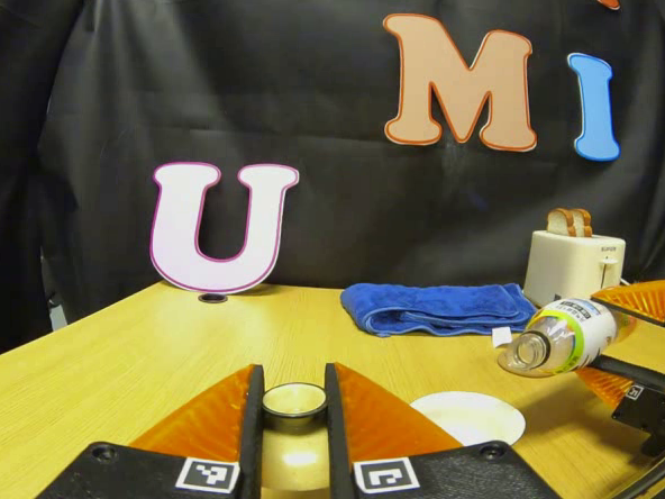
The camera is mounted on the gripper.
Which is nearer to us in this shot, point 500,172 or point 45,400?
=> Point 45,400
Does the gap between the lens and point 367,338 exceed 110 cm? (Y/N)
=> N
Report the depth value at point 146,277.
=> 67.9 cm
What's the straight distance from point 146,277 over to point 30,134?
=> 41.7 cm
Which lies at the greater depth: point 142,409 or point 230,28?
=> Point 230,28
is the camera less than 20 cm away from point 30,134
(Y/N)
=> N
